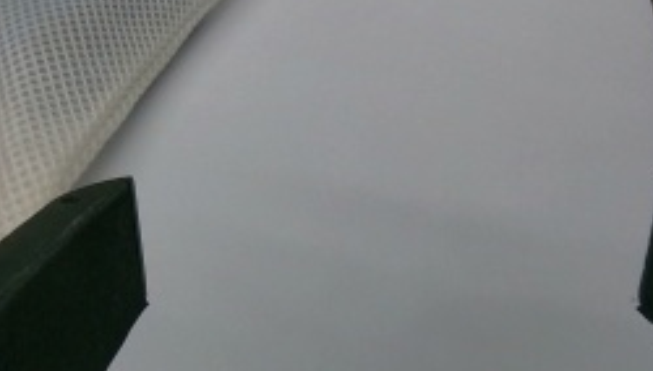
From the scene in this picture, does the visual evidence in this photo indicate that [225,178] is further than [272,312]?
Yes

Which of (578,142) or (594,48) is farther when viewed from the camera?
(594,48)

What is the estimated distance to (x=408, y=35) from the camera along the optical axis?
0.930 feet

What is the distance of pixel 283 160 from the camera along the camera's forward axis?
221mm

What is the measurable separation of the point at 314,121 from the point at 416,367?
0.11 metres

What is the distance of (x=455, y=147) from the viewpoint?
0.23m

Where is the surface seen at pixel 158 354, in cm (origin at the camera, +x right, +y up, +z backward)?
(-4.9, -4.9, -16.8)

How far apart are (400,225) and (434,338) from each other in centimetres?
4.3

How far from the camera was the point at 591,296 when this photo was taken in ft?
0.60

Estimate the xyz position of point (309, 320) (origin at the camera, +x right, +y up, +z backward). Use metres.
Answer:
(-0.005, -0.041, -0.175)

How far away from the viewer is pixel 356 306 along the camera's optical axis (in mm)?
178

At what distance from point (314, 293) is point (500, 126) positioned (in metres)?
0.11

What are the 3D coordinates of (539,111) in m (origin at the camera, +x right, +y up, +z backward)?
(0.094, 0.033, -0.245)

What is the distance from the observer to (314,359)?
166 millimetres

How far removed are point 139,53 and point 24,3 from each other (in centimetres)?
4.8

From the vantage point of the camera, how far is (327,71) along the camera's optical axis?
261mm

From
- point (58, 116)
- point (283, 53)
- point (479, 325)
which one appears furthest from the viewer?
point (283, 53)

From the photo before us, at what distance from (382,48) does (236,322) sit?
0.519ft

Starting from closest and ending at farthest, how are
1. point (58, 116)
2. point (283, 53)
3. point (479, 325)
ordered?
1. point (479, 325)
2. point (58, 116)
3. point (283, 53)

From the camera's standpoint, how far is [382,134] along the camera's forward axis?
23.2cm

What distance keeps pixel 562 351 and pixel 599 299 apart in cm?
2.5

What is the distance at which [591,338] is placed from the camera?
172mm
